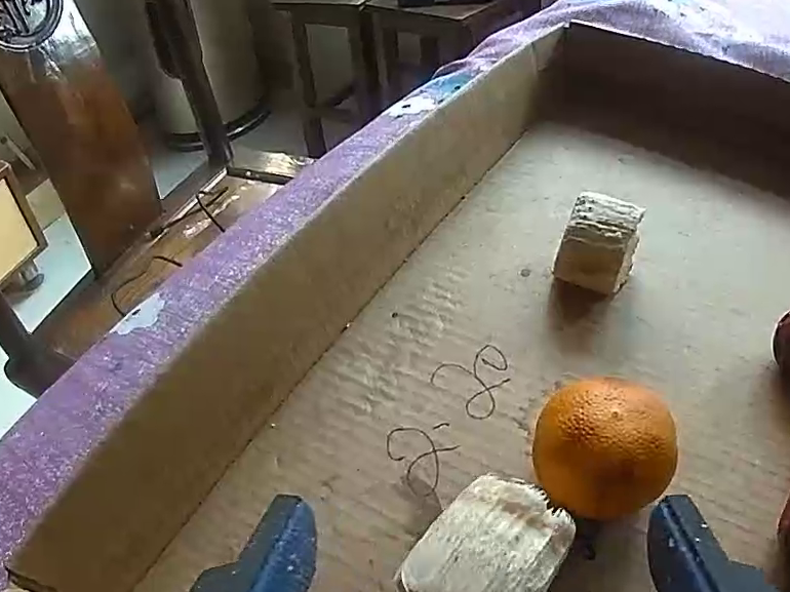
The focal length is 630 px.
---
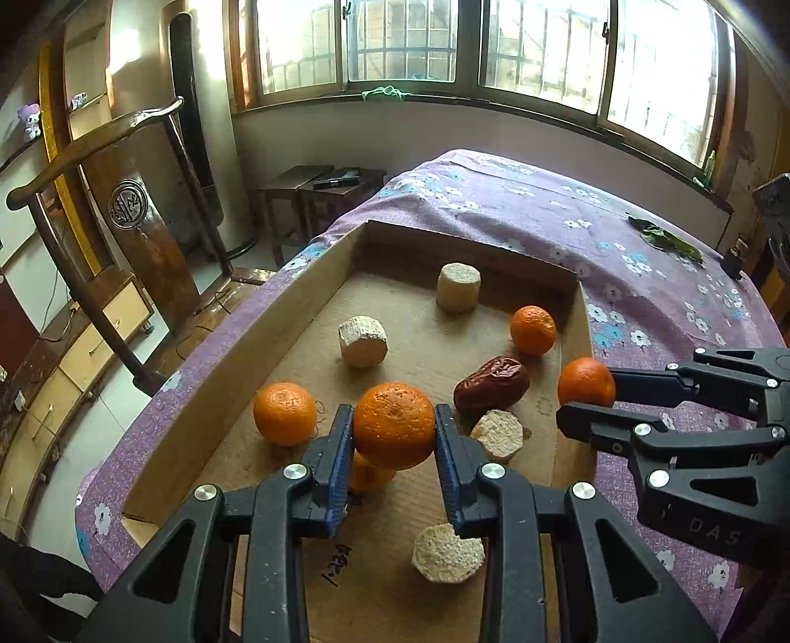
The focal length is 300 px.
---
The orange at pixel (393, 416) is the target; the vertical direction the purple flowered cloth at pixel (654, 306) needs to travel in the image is down.
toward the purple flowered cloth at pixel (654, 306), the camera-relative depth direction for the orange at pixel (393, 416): farther
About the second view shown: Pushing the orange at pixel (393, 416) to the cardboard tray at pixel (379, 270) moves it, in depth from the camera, farther
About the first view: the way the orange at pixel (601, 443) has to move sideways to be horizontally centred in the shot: left.
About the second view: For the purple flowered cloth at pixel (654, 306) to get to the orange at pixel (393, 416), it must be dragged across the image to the left.
